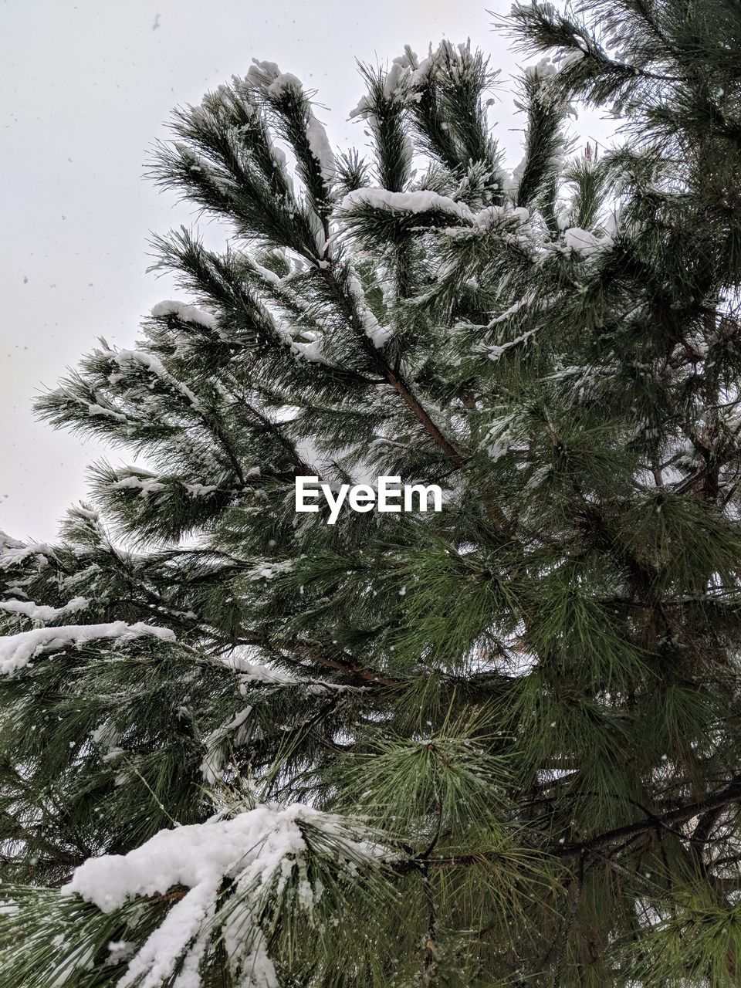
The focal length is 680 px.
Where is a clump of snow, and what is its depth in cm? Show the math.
Position in the image: (406, 201)
Opposite edges: (345, 197), (469, 210)
Apparent size = √((469 - 345)² + (210 - 197)²) = 125 px
Physical size ≈ 32.0 cm
Depth = focal length · physical size / apparent size = 680 · 32.0 / 125 = 174.1 cm
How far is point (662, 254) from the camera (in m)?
1.979
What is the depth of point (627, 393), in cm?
248.3
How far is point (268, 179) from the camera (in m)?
2.181
